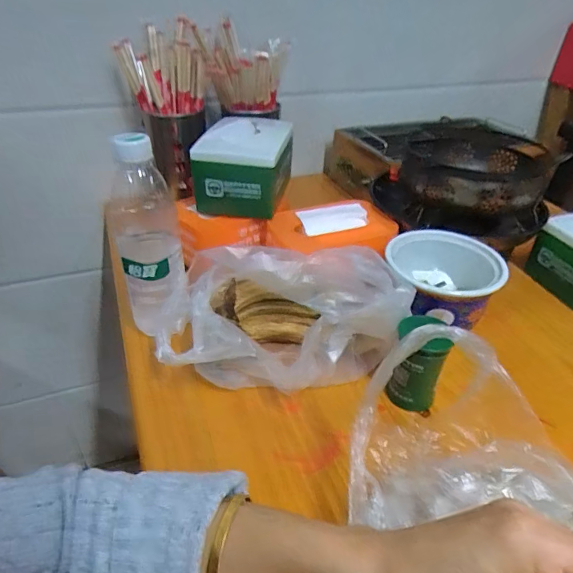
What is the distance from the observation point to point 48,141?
2.390 ft

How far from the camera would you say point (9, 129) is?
27.75 inches

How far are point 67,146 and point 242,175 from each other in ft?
1.238

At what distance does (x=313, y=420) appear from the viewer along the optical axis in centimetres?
42.8

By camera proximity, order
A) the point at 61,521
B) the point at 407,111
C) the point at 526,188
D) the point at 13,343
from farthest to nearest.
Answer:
the point at 407,111 → the point at 13,343 → the point at 526,188 → the point at 61,521

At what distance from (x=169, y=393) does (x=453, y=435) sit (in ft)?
0.892

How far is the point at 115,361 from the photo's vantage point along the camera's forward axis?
3.239ft

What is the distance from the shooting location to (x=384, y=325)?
1.384ft

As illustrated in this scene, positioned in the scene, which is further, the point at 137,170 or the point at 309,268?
the point at 309,268

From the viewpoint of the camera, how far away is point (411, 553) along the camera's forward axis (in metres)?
0.222

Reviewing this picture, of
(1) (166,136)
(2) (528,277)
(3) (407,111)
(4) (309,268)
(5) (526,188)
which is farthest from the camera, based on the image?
(3) (407,111)

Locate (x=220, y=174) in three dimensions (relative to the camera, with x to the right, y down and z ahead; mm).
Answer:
(-80, -135, 543)

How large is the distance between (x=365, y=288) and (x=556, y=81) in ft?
2.658

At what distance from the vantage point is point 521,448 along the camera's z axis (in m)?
0.295

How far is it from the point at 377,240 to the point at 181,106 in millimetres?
372

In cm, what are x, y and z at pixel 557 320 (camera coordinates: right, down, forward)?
(33.4, 4.1, 55.3)

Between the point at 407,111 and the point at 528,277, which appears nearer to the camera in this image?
the point at 528,277

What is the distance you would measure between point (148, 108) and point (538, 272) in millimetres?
612

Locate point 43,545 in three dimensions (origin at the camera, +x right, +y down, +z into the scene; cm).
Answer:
(-14.4, 15.4, 26.3)

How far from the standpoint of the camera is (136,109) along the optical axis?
0.703 metres

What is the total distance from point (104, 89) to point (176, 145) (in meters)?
0.148

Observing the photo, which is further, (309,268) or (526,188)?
(526,188)

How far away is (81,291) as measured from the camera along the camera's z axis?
0.877 metres
